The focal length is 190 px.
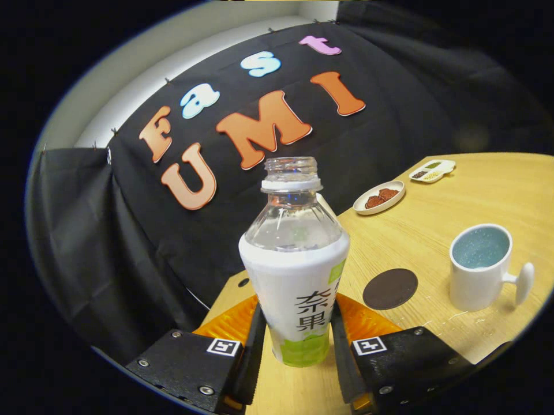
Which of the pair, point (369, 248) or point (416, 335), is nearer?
point (416, 335)

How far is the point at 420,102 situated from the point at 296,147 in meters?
0.756

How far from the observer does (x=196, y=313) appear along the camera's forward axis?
2.534 ft

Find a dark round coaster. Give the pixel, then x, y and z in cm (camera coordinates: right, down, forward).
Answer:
[390, 289], at (17.6, 14.9, 23.4)

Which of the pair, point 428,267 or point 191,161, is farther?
point 191,161

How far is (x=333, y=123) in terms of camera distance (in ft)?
2.306

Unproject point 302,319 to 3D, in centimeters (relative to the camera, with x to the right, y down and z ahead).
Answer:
(1.3, 7.6, 9.3)

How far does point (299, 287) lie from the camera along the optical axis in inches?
3.24

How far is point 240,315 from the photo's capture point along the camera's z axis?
104 mm

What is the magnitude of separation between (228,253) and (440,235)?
0.812m

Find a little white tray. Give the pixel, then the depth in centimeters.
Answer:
(432,172), 48.6 centimeters

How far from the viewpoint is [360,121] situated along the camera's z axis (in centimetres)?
68.8

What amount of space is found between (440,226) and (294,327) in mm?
365

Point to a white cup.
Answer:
(479, 268)

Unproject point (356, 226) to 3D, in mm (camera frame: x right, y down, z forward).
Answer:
(236, 63, 527)

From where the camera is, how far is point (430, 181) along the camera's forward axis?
0.453 m

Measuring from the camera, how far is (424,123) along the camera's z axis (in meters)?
0.641

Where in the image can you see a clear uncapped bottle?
(294, 270)

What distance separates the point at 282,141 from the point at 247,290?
65.2 centimetres

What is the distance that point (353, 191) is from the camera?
0.740 metres

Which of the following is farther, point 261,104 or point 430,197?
point 261,104

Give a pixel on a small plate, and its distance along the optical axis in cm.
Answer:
(379,196), 60.6 cm

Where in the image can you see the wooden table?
(443, 213)
